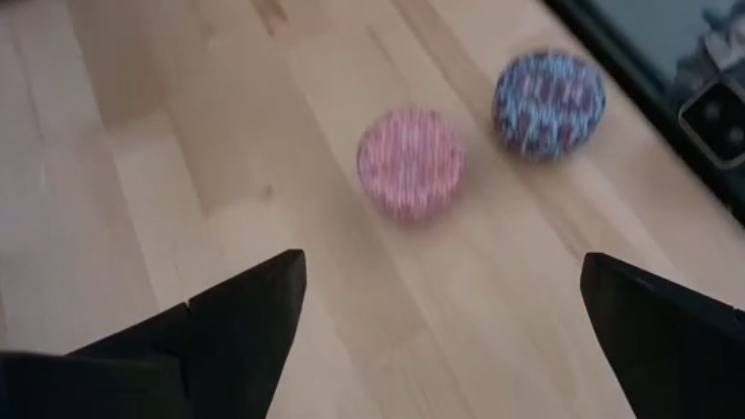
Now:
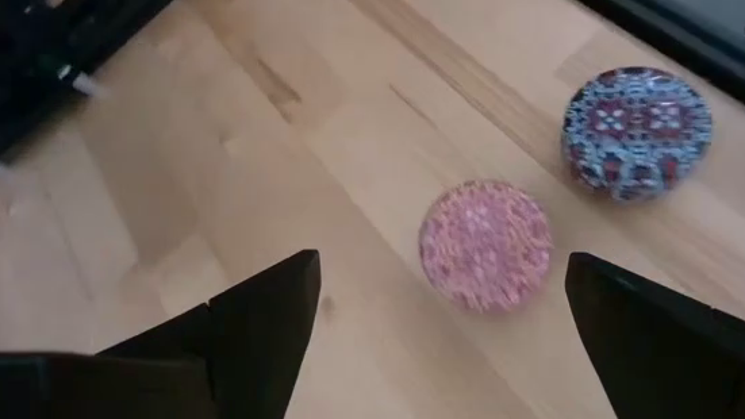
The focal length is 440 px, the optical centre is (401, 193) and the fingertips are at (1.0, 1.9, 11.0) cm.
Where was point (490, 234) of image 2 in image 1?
[417, 150]
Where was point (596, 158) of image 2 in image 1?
[514, 113]
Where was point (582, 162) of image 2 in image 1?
[503, 115]
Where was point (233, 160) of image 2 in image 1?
[211, 55]
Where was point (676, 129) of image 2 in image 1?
[578, 104]
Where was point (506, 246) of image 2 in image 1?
[427, 161]
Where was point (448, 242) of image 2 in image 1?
[382, 151]
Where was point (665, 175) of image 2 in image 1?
[560, 135]
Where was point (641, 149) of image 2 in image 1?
[548, 112]
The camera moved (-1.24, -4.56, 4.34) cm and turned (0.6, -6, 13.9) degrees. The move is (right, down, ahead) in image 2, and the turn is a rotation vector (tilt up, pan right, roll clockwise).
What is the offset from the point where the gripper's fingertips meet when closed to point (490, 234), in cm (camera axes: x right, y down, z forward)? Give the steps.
Match in image 1: (417, 150)
Lens distortion: small
With the camera's turn undone = (417, 150) rotated by (-0.6, 6, -13.9) degrees = (453, 146)
Parallax in y = 146 − 234 = -88 px
Pixels from centre = 146 − 193 = -47 px
Depth = (focal length × move down − pixels from centre × move ahead) / parallax = (440 × (-4.56) − (-47) × 4.34) / (-88) = (-2006.4 − (-203.98)) / (-88) = -1802.42 / (-88) = 20.5 cm
Right of the camera = (x − centre x) × depth / focal length = (490 − 401) × 20.5 / 440 = 4.1 cm
Down from the camera = (y − centre y) × depth / focal length = (234 − 193) × 20.5 / 440 = 1.9 cm
From the fingertips = (right, down, depth) − fingertips = (4.1, 1.9, 20.5) − (1.0, 1.9, 11.0) = (3.1, 0.0, 9.5) cm
Between the fingers? no
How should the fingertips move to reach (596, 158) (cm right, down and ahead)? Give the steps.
Match in image 1: (514, 113)
Lens distortion: small
With the camera's turn undone = (514, 113) rotated by (-0.6, 6, -13.9) degrees = (541, 84)
Parallax in y = 84 − 158 = -74 px
Pixels from centre = 84 − 193 = -109 px
Depth = (focal length × move down − pixels from centre × move ahead) / parallax = (440 × (-4.56) − (-109) × 4.34) / (-74) = (-2006.4 − (-473.06)) / (-74) = -1533.34 / (-74) = 20.7 cm
Right of the camera = (x − centre x) × depth / focal length = (596 − 401) × 20.7 / 440 = 9.2 cm
Down from the camera = (y − centre y) × depth / focal length = (158 − 193) × 20.7 / 440 = -1.6 cm
From the fingertips = (right, down, depth) − fingertips = (9.2, -1.6, 20.7) − (1.0, 1.9, 11.0) = (8.2, -3.5, 9.7) cm
Between the fingers? no
